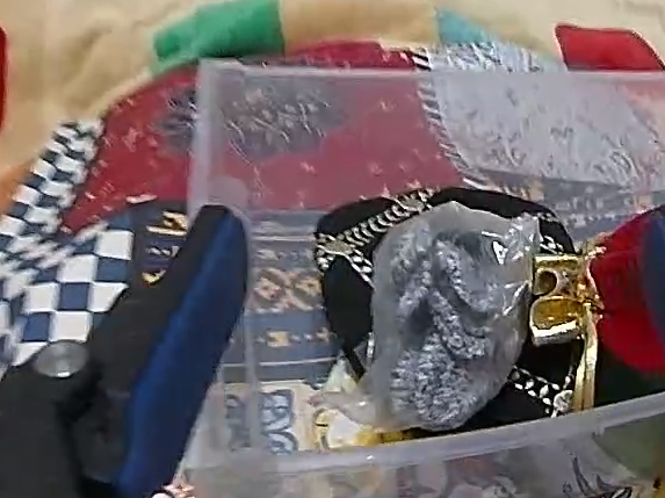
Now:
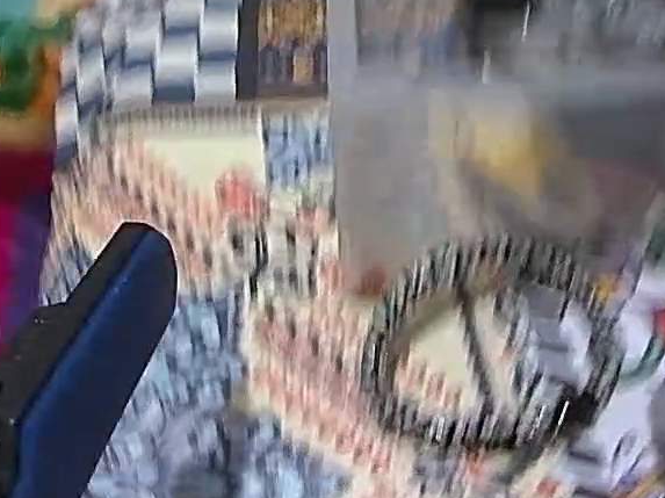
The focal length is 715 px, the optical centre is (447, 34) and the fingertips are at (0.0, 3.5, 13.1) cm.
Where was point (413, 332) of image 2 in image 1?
out of view
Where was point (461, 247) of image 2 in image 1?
out of view
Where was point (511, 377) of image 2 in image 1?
out of view
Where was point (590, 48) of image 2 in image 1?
[408, 413]
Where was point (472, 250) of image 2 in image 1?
out of view
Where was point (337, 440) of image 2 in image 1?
out of view
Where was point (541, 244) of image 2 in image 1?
out of view
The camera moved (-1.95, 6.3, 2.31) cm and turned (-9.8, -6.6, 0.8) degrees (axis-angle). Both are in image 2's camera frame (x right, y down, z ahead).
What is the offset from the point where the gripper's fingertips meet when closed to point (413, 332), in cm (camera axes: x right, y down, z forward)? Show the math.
In image 1: out of view, so can't triangulate
Estimated depth ≈ 17.0 cm
Right of the camera ≈ -0.9 cm
Down from the camera ≈ 7.6 cm
From the fingertips = (right, down, depth) − fingertips = (-0.9, 7.6, 17.0) − (0.0, 3.5, 13.1) = (-0.9, 4.1, 3.9) cm
Between the fingers? no
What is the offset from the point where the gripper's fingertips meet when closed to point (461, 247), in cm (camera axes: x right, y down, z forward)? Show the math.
In image 1: out of view, so can't triangulate
Estimated depth ≈ 17.0 cm
Right of the camera = (x − centre x) × depth ÷ focal length = (461 − 447) × 17.0 ÷ 715 = 0.3 cm
Down from the camera = (y − centre y) × depth ÷ focal length = (247 − 34) × 17.0 ÷ 715 = 5.1 cm
From the fingertips = (right, down, depth) − fingertips = (0.3, 5.1, 17.0) − (0.0, 3.5, 13.1) = (0.3, 1.6, 3.9) cm
Between the fingers? no
